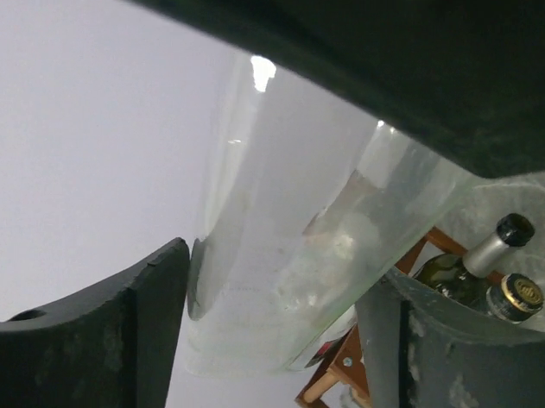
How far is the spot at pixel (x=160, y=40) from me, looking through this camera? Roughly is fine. 67 centimetres.
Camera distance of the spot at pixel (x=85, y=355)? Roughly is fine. 7 centimetres.
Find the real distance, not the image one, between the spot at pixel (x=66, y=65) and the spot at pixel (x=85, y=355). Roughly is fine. 68 centimetres.
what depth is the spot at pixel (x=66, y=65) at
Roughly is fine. 63 centimetres.
